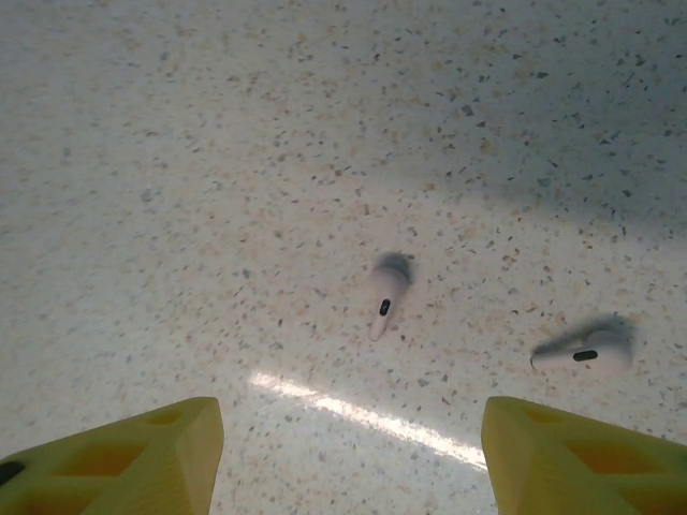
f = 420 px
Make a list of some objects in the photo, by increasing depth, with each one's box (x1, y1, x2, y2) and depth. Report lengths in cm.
- white wireless earbud: [530, 330, 632, 373], 14.4 cm
- white wireless earbud: [369, 266, 409, 341], 17.0 cm

